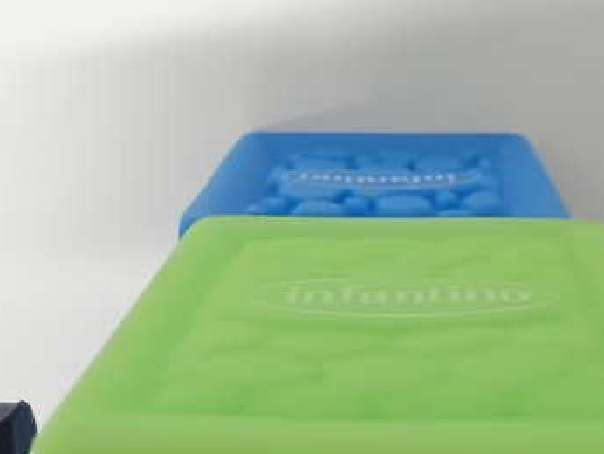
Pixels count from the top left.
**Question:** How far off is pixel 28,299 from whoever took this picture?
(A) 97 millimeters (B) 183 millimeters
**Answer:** B

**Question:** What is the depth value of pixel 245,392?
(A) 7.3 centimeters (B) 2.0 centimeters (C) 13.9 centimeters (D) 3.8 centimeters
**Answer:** A

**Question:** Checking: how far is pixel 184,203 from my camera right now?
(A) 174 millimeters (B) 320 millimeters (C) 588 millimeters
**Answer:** A

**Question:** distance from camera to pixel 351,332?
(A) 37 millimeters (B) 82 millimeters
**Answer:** B

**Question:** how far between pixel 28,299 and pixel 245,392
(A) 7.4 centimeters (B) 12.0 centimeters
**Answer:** B

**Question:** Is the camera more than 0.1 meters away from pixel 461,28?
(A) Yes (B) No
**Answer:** A

